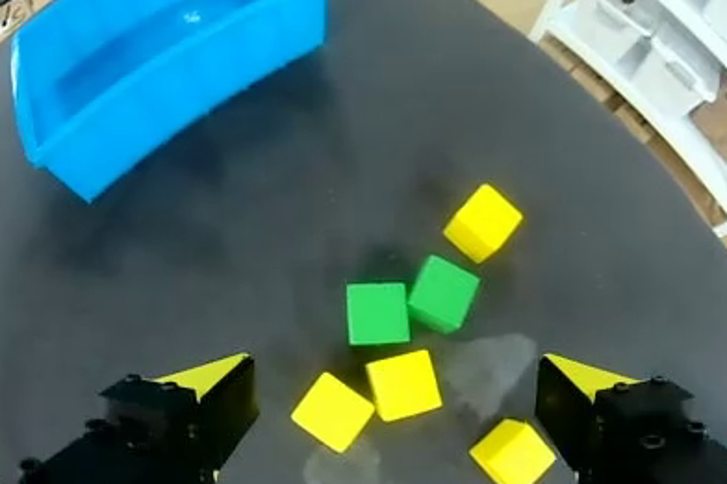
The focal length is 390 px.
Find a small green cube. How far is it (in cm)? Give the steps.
Location: (442, 293)
Edges: (416, 283), (467, 308)
Span in the image = √((467 - 416)² + (308 - 283)²) = 57 px
Physical span ≈ 3.0 cm
Depth = focal length · physical span / span in the image = 390 · 3.0 / 57 = 20.5 cm
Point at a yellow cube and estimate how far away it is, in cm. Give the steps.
Location: (486, 219)
Edges: (461, 249), (506, 199)
Span in the image = √((506 - 461)² + (249 - 199)²) = 67 px
Physical span ≈ 4.0 cm
Depth = focal length · physical span / span in the image = 390 · 4.0 / 67 = 23.3 cm
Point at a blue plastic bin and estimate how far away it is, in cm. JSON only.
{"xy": [210, 6], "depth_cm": 28.2}
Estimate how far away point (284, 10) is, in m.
0.218
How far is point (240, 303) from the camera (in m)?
0.206
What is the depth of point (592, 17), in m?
1.176
